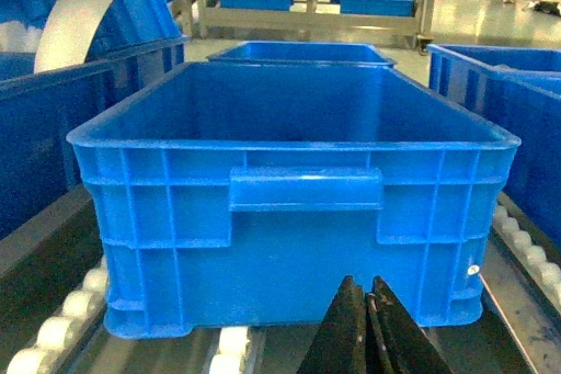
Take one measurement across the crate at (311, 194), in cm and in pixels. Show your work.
Physical size ≈ 29.2 cm
Edge pixels: (95, 204), (502, 186)
Size in pixels = √((502 - 95)² + (204 - 186)²) = 407 px
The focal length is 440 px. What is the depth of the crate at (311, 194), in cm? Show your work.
Depth = focal length × physical size / size in pixels = 440 × 29.2 / 407 = 31.6 cm
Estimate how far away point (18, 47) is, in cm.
70.4
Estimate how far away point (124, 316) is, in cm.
33.7
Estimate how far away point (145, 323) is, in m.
0.339
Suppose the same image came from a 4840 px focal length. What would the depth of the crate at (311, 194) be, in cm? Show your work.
Depth = focal length × physical size / size in pixels = 4840 × 29.2 / 407 = 347.2 cm
